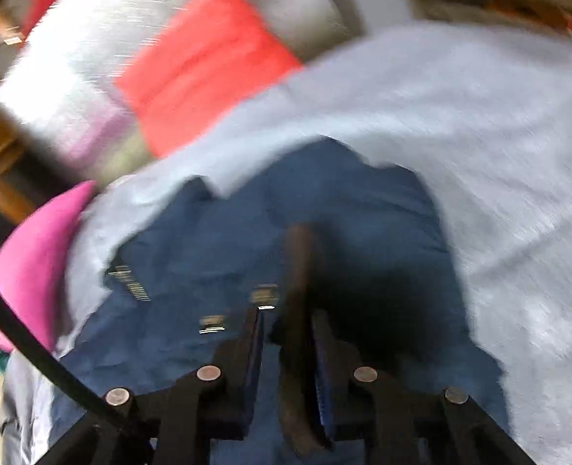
Q: What's the straight distance from the spot at pixel (41, 310) over to the navy jacket at pixel (204, 245)? A rough figure will do. Don't guess: give "N/A" if it isn't shown.
A: Around 41 cm, point to point.
Q: Locate an orange-red cushion with one point. Don't guess: give "N/A" if it isn't shown.
A: (204, 64)
Q: Find the pink pillow and give the pixel. Don't guess: give "N/A" if it isn't shown.
A: (32, 255)
